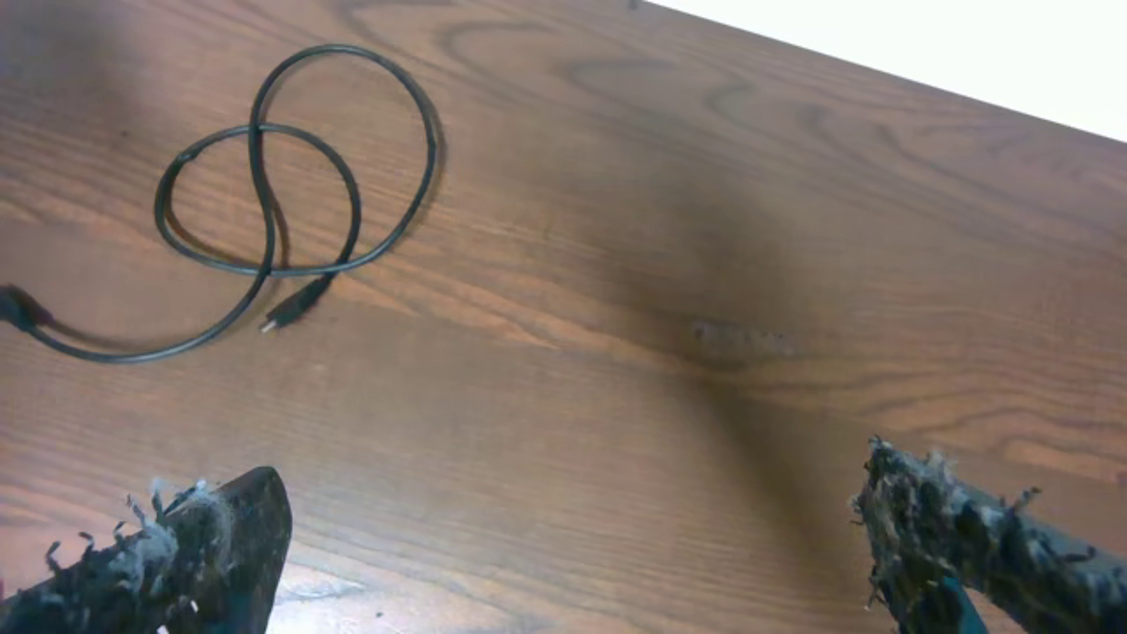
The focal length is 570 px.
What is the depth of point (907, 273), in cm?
49.5
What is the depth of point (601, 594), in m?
0.382
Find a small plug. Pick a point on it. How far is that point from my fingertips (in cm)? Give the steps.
Where the fingertips would meet: at (557, 523), depth ≈ 9.5 cm
Small plug: at (300, 302), depth ≈ 40.5 cm
Forward = object depth − fingertip depth = 40.5 − 9.5 = 31.0 cm
Right of the fingertips ≈ -18.3 cm
Down from the fingertips ≈ -4.3 cm
Straight-line distance = √(forward² + right² + down²) = √(31.0² + (-18.3)² + (-4.3)²) = 36.3 cm
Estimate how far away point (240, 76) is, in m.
0.455
